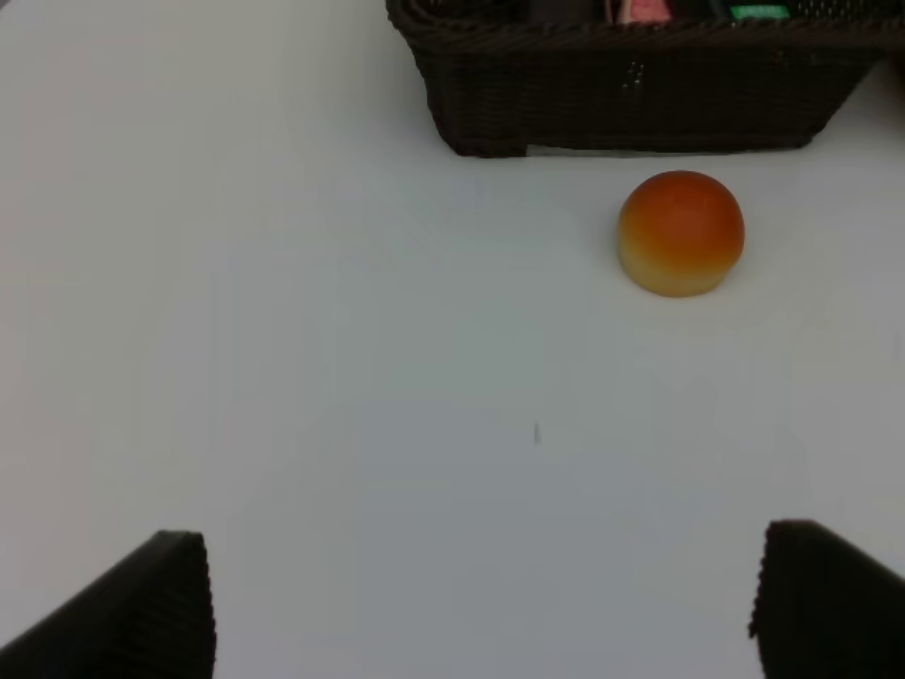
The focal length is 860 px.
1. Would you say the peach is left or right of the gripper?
Right
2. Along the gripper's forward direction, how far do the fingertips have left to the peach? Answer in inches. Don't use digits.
Thirteen inches
